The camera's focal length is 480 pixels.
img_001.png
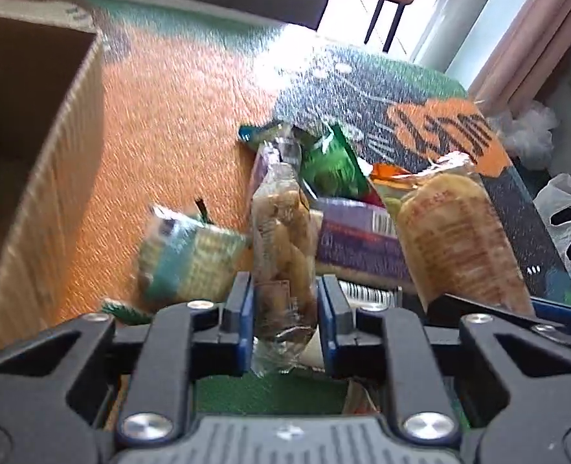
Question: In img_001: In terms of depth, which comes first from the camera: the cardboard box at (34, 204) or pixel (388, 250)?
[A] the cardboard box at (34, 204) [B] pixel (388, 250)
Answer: A

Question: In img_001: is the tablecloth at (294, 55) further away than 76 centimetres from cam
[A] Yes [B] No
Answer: B

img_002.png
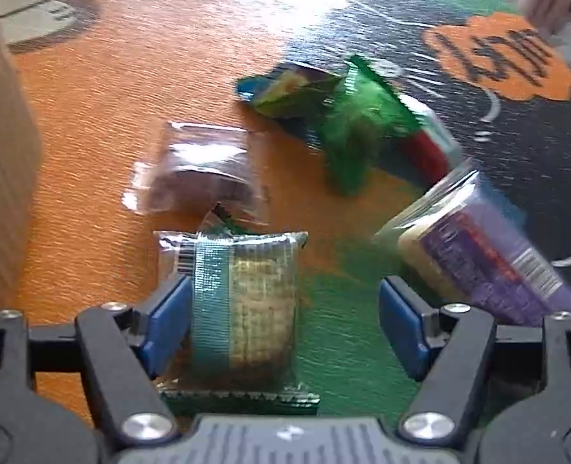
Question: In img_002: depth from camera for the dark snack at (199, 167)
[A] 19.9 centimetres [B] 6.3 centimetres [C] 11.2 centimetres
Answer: A

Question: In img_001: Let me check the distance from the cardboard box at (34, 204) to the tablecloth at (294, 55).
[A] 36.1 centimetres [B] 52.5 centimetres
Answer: A

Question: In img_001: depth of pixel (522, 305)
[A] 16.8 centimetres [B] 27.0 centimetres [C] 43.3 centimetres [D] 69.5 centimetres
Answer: A

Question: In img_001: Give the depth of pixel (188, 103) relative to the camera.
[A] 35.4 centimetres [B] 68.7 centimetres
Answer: A

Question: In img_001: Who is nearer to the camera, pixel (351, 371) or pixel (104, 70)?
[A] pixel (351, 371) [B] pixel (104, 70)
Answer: A

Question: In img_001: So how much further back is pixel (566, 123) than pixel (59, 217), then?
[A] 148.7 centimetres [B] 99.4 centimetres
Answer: A

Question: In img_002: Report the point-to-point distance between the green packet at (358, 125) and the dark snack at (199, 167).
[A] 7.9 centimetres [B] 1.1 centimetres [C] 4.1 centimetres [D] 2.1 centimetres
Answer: A

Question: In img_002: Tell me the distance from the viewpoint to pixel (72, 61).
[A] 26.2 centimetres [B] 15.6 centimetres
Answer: A

